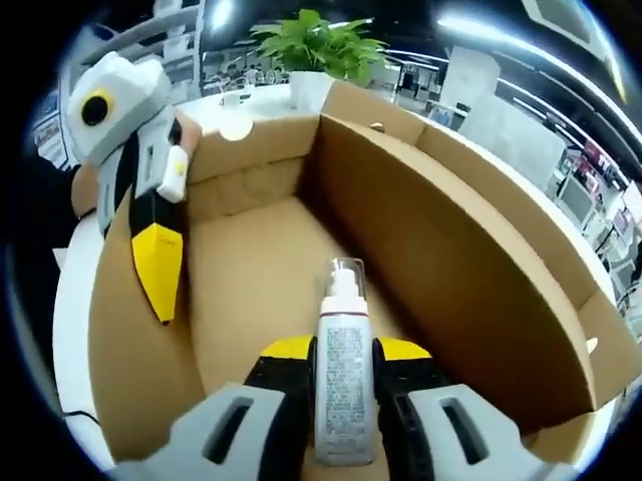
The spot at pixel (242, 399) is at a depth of 5.0 cm.
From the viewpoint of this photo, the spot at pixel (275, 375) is 6.8 cm away.
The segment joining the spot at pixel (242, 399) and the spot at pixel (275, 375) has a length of 1.9 cm.
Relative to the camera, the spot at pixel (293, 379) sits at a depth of 6.7 cm.
